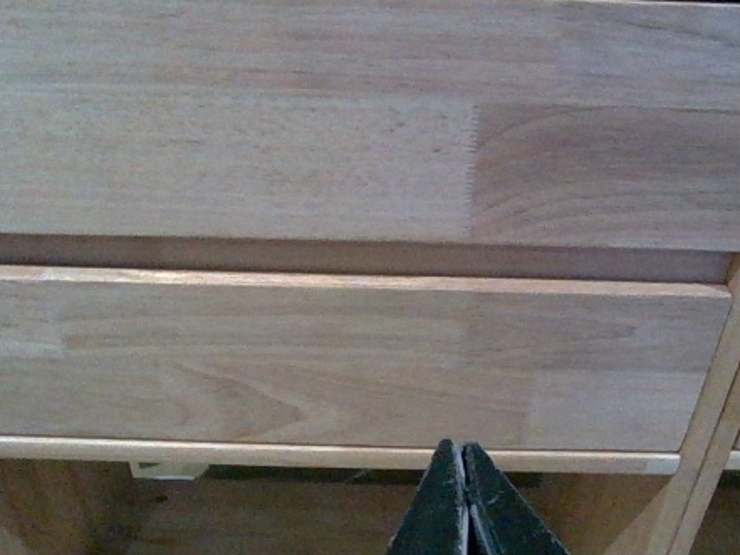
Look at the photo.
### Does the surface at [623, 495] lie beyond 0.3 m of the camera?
yes

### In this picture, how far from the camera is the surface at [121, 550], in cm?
Roughly 79.0 cm from the viewpoint.

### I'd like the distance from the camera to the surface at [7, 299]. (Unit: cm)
Depth: 41.4 cm.

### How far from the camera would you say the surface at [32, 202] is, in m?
0.382 m, roughly.

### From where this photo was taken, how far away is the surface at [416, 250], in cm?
Roughly 39.4 cm from the viewpoint.

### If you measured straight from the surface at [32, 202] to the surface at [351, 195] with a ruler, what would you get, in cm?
17.8 cm

